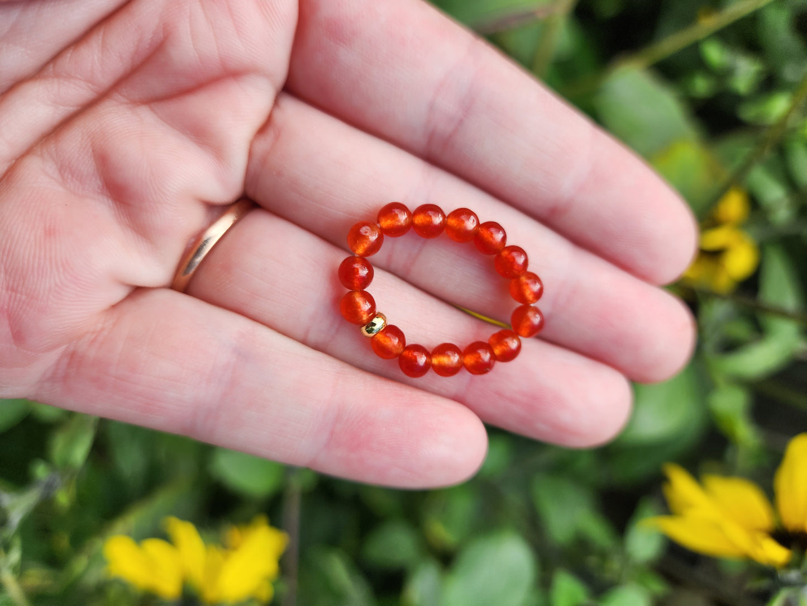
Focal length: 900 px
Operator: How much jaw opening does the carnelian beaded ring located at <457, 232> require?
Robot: roughly 0.9 inches
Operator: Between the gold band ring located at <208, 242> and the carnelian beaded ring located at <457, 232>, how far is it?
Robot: roughly 1.3 inches
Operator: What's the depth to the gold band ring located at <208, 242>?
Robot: roughly 4.7 inches
